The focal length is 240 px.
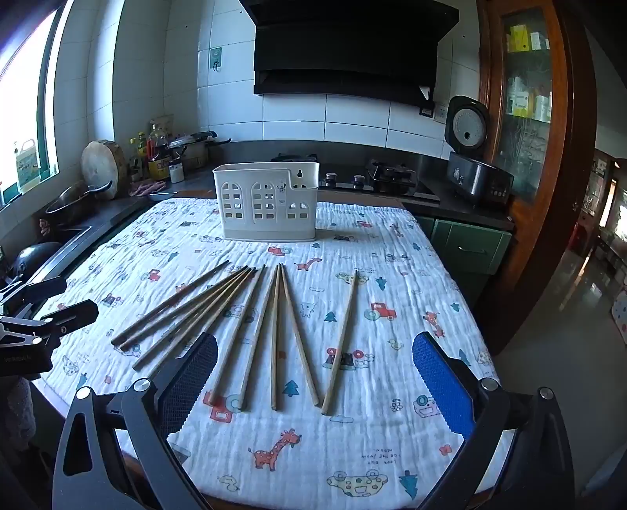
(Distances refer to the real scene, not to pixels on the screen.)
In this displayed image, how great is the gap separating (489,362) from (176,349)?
399 mm

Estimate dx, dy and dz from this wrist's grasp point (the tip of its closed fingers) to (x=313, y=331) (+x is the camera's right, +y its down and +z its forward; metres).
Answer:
(0.000, 0.042, 0.160)

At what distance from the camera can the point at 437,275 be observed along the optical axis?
1.258ft

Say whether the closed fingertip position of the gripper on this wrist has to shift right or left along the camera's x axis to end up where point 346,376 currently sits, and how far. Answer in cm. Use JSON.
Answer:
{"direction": "right", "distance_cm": 3.5}

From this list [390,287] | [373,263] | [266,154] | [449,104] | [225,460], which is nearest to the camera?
[225,460]

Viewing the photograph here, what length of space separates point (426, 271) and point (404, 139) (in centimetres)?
101.9

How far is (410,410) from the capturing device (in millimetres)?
200

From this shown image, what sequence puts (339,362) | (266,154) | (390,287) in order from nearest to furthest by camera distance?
(339,362) → (390,287) → (266,154)

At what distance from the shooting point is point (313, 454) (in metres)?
0.166

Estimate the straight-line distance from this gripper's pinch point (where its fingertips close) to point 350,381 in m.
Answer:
0.138

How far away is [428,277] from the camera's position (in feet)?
1.243

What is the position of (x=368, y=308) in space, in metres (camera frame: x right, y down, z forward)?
(0.077, 0.056, 0.324)

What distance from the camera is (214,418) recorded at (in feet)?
0.611

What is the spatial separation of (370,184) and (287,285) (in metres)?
0.715

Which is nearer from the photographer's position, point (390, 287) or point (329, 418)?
point (329, 418)

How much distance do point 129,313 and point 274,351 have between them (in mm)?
240

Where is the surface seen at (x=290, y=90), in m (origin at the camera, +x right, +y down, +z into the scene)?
(-0.106, -0.863, 0.947)

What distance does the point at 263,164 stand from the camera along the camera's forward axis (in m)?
0.439

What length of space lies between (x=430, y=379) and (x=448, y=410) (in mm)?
21

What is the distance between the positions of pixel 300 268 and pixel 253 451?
0.283 m

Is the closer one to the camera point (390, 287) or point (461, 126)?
point (390, 287)

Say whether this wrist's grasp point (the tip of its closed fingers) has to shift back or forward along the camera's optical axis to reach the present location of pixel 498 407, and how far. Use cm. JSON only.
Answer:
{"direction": "back", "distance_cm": 8.1}

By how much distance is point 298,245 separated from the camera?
0.460 meters

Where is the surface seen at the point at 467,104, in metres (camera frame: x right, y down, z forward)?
(0.743, -0.781, 0.777)

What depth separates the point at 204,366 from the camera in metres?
0.091

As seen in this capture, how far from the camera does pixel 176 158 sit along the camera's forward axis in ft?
2.940

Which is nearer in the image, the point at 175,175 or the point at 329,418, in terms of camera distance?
the point at 329,418
